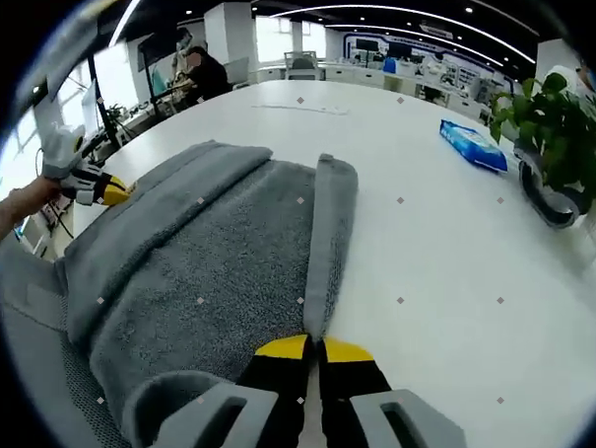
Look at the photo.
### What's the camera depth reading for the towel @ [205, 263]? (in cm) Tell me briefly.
14.3 cm.

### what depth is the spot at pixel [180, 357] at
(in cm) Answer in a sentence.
Its depth is about 9.4 cm.

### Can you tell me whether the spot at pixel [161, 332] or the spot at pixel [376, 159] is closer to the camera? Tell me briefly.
The spot at pixel [161, 332], I think.

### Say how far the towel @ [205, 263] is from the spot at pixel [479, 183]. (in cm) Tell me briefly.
Looks like 37.9 cm.

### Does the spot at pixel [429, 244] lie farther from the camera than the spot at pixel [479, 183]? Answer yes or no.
No

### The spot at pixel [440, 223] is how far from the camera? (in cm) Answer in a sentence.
The camera is 17.6 cm from the spot at pixel [440, 223].

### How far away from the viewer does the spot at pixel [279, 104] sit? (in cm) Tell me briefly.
Somewhere near 52.6 cm.

